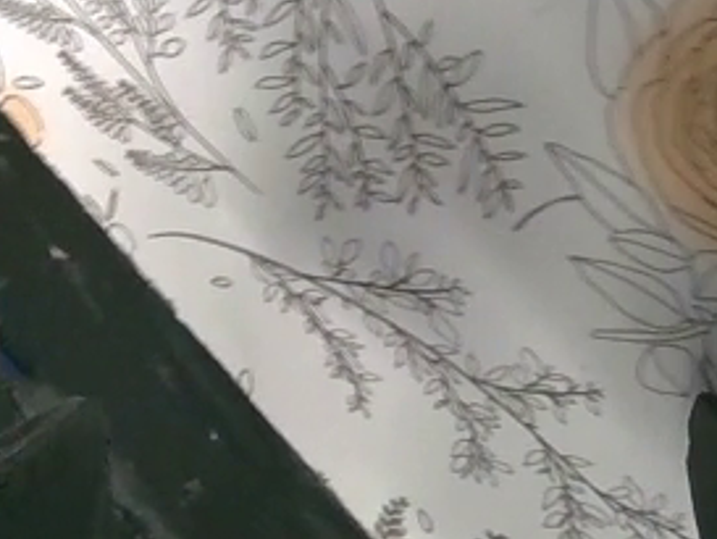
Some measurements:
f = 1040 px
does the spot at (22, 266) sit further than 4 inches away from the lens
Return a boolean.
True
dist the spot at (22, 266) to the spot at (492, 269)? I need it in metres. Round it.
0.12
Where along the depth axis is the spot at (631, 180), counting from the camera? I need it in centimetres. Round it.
14
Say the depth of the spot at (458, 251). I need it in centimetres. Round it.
16
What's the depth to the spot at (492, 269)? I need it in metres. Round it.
0.16
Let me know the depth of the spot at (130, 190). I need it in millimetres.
193
